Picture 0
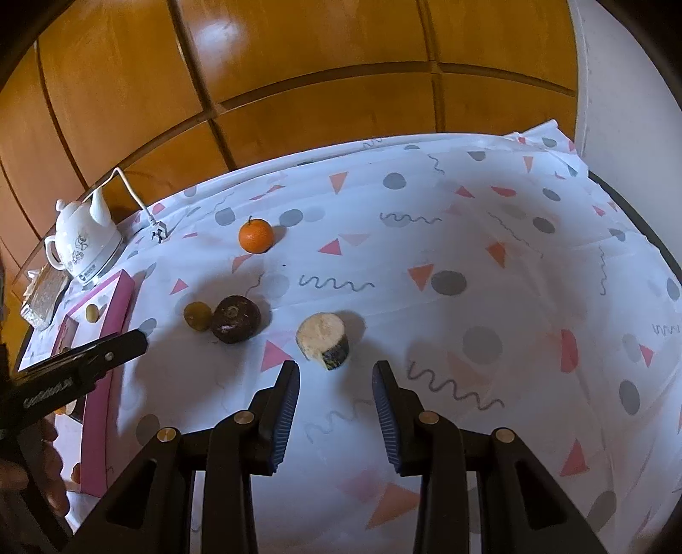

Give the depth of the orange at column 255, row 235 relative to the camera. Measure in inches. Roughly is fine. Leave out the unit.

10

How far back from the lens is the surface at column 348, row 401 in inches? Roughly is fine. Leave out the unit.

6

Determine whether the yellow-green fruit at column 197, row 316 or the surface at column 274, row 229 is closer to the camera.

yellow-green fruit at column 197, row 316

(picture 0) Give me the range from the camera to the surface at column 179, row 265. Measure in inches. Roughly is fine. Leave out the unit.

12

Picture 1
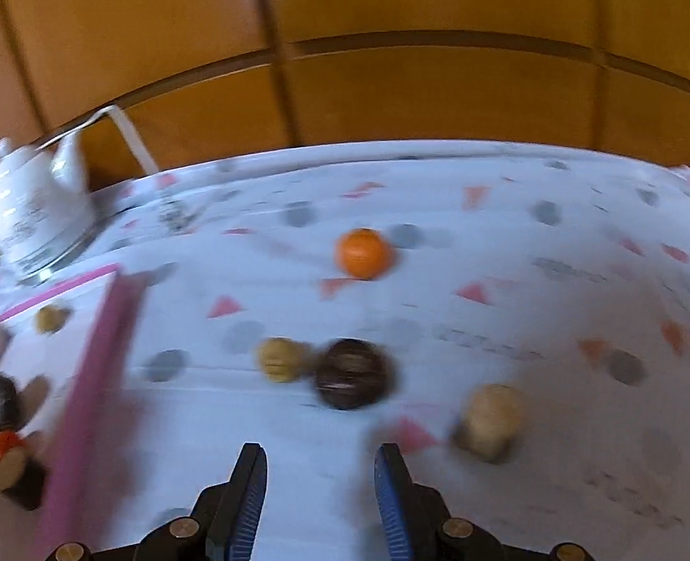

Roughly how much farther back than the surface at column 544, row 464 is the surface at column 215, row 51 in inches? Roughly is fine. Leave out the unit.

9

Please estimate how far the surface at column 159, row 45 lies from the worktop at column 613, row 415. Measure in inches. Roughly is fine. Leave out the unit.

22

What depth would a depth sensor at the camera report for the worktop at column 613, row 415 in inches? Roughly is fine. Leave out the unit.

7

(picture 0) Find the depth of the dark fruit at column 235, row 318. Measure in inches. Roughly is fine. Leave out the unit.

8

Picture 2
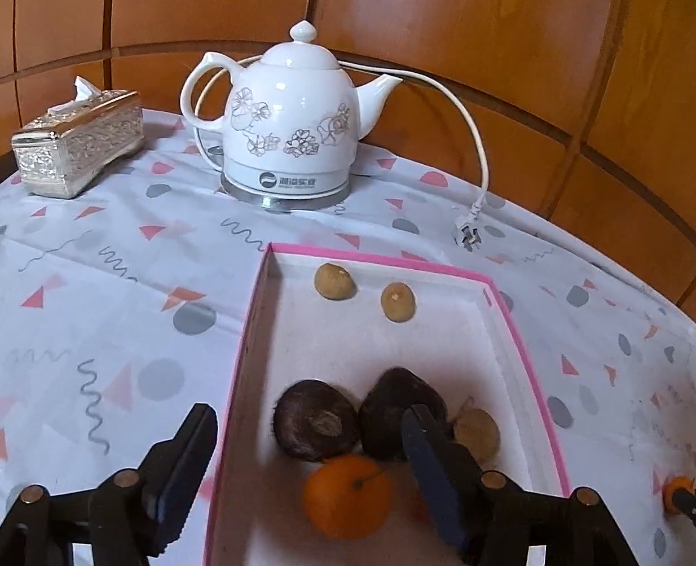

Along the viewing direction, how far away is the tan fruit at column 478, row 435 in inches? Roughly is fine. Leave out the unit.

7

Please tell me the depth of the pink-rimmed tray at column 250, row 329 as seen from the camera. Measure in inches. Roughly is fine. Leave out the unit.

8

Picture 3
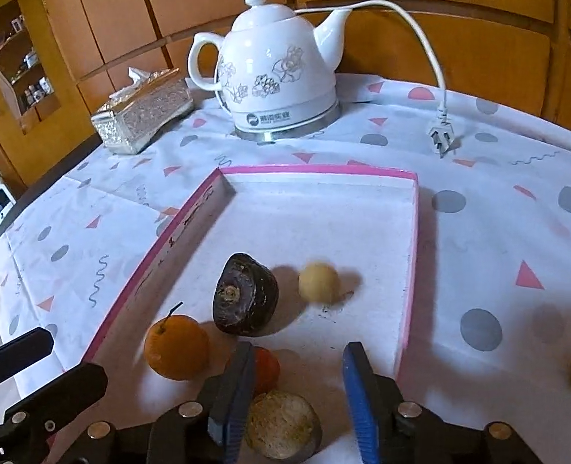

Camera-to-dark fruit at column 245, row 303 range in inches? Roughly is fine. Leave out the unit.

7

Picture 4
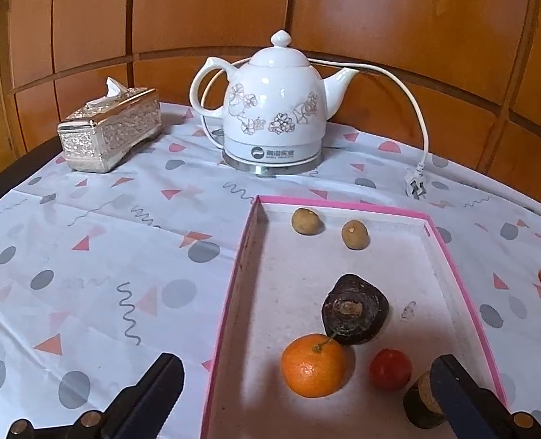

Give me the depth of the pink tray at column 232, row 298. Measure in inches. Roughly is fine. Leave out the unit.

8

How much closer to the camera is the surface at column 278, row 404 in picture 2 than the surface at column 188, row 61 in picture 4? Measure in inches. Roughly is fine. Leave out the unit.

15

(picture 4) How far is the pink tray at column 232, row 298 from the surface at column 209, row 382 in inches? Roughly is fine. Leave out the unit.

3

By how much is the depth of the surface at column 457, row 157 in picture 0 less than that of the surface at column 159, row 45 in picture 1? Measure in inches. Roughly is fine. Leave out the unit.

3

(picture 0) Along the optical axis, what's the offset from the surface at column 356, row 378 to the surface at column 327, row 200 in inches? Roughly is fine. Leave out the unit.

6

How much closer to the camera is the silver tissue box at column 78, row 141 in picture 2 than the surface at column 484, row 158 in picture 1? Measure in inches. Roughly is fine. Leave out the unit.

6

